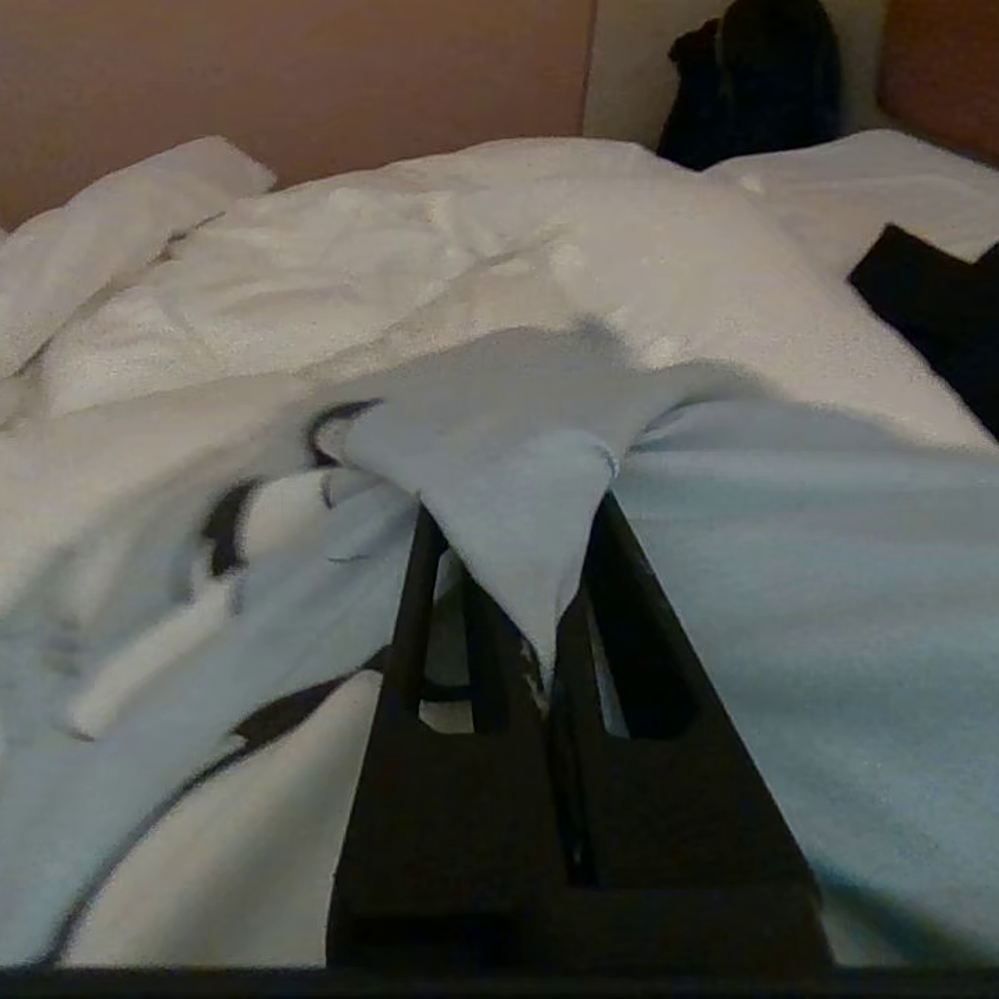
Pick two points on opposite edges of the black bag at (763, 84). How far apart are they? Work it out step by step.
True size ≈ 30.4 cm
Endpoints: (680, 84), (840, 84)
Size in the image = 840 - 680 = 160 px
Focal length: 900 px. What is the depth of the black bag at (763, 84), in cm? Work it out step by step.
Distance = focal length * true size / size in the image = 900 * 30.4 / 160 = 171.0 cm
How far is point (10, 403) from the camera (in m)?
1.027
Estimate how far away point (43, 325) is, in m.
1.091
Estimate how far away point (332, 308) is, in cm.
115.7
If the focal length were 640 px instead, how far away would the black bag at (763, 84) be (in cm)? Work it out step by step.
Distance = focal length * true size / size in the image = 640 * 30.4 / 160 = 121.6 cm
